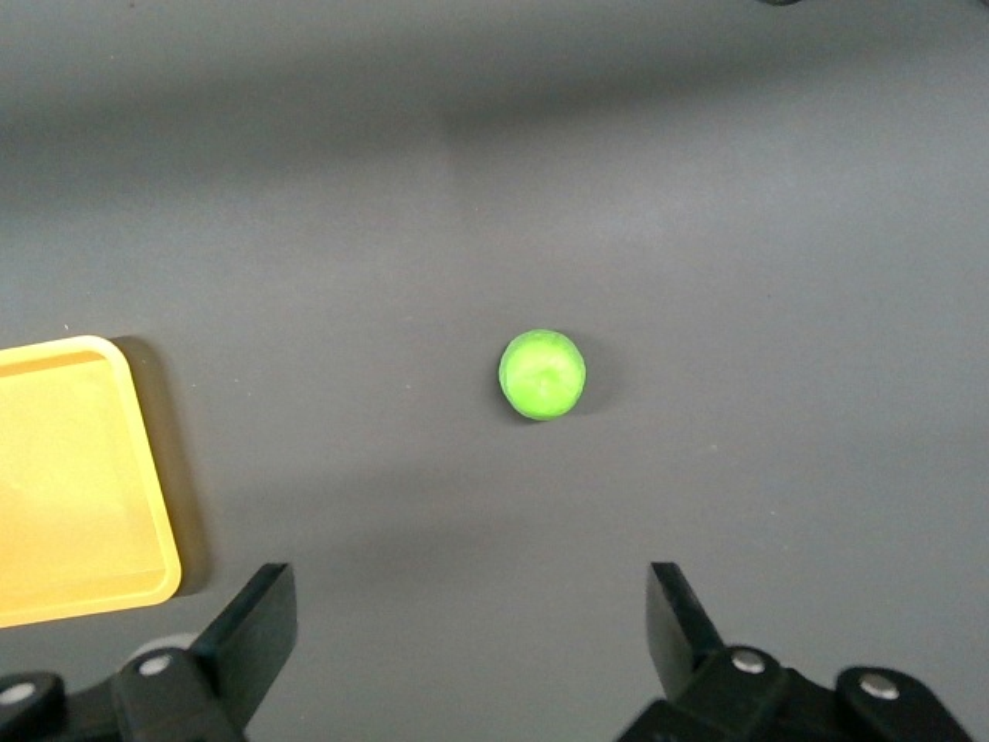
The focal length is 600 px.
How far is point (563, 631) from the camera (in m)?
0.592
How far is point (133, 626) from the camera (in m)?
0.613
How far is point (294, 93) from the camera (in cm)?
53.7
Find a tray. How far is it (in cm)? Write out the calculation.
Location: (93, 495)
Edge pixels: (52, 342), (93, 613)
Size in pixels = √((93 − 52)² + (613 − 342)²) = 274 px
Physical size ≈ 26.8 cm
Depth = focal length × physical size ÷ size in pixels = 600 × 26.8 ÷ 274 = 58.7 cm
